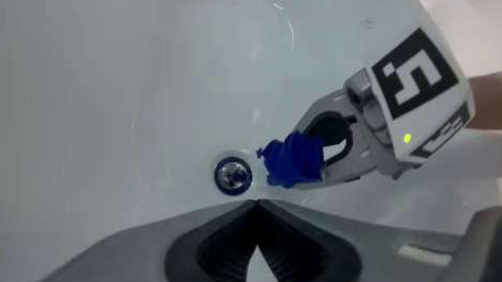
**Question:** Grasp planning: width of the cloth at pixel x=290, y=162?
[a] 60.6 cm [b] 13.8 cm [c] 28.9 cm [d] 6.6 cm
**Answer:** d

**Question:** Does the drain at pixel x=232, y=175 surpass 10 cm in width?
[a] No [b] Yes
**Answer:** a

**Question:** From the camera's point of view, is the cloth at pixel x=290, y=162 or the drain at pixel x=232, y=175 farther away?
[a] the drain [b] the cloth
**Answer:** a

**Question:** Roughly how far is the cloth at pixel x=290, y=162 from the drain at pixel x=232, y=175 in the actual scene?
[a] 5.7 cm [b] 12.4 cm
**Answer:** b

